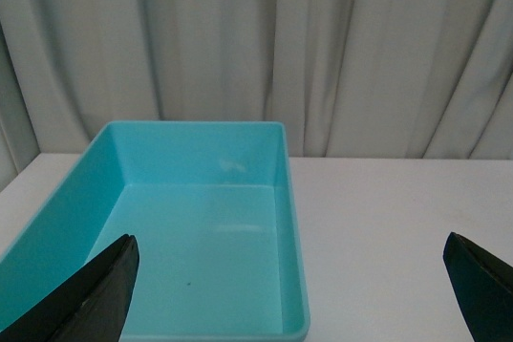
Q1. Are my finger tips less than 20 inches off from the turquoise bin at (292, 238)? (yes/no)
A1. yes

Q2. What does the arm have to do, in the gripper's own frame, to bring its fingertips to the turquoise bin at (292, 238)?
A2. right: 1.1 inches; down: 6.1 inches; forward: 6.8 inches

